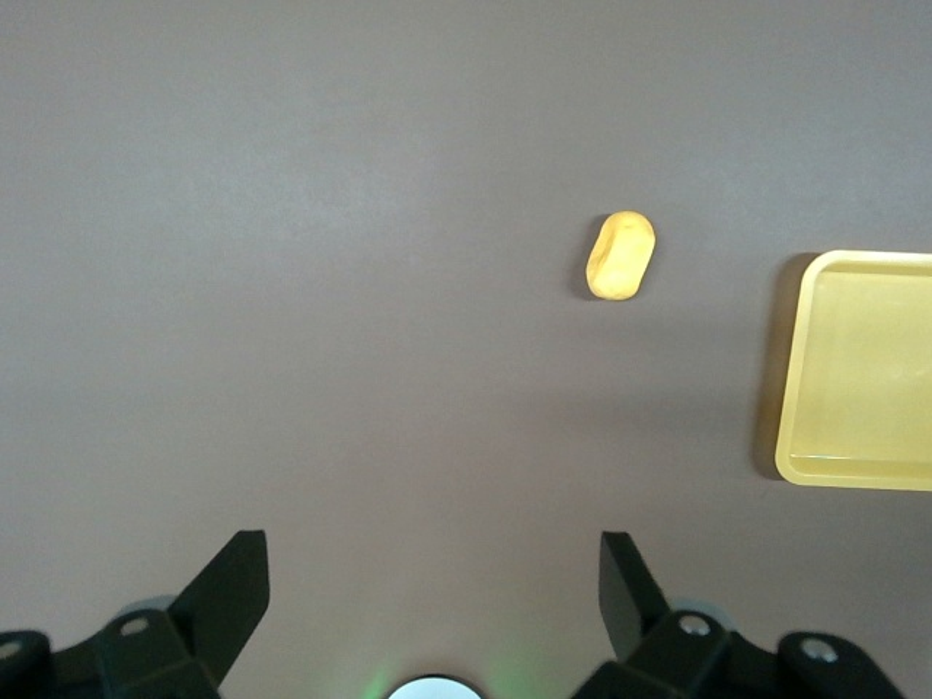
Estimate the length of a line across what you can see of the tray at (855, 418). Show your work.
True size: about 26.1 cm
Opposite edges: (854, 252), (854, 487)
Size in pixels = 487 - 252 = 235 px
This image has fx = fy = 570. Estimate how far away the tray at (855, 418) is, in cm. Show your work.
Distance = focal length * true size / size in pixels = 570 * 26.1 / 235 = 63.3 cm
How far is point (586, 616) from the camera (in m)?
0.69
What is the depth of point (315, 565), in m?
0.70
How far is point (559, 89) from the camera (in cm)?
59.0
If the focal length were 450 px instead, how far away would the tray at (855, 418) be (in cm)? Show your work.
Distance = focal length * true size / size in pixels = 450 * 26.1 / 235 = 50.0 cm
